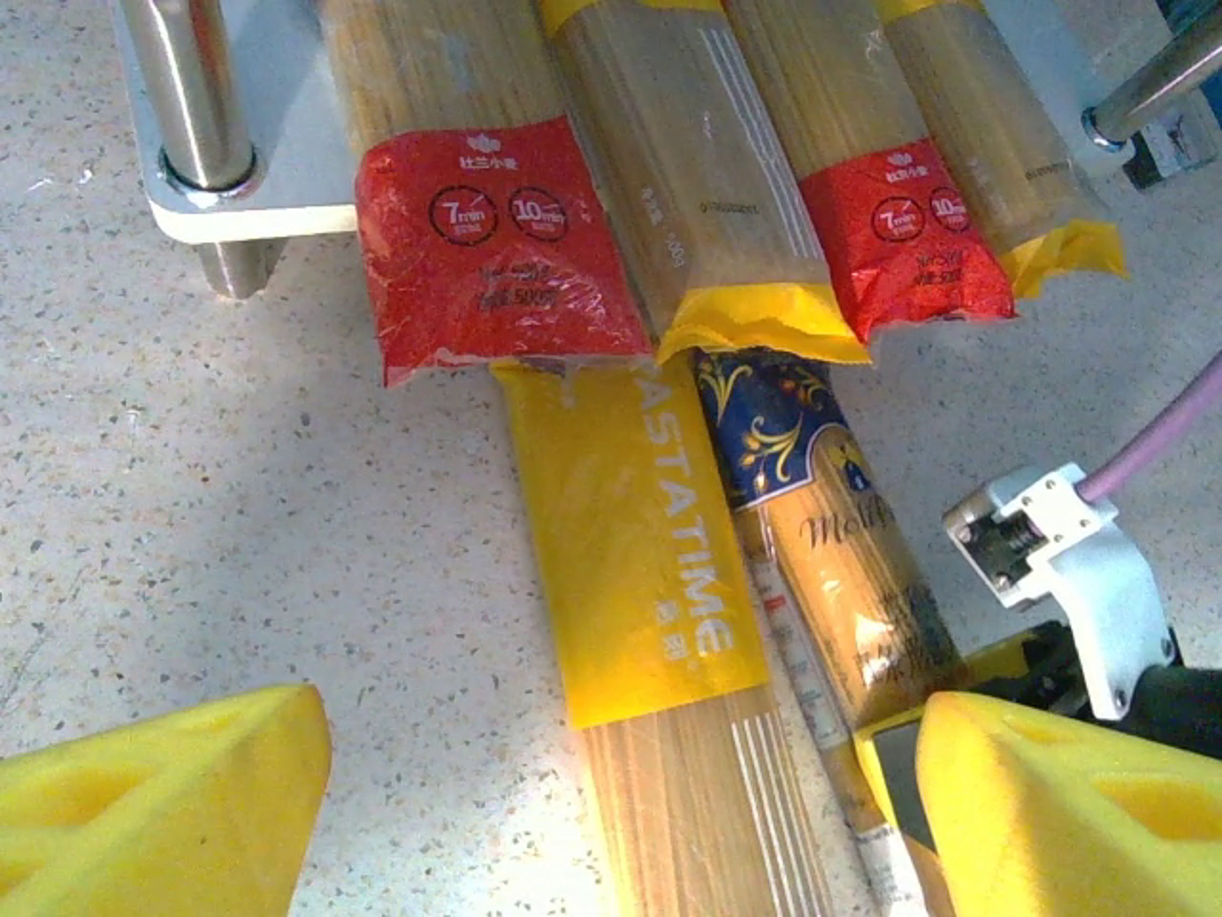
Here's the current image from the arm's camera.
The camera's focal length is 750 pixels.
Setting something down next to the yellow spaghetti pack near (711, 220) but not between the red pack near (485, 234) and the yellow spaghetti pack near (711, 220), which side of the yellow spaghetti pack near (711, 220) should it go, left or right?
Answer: right
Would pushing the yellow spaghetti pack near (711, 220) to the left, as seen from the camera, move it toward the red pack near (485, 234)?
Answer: yes
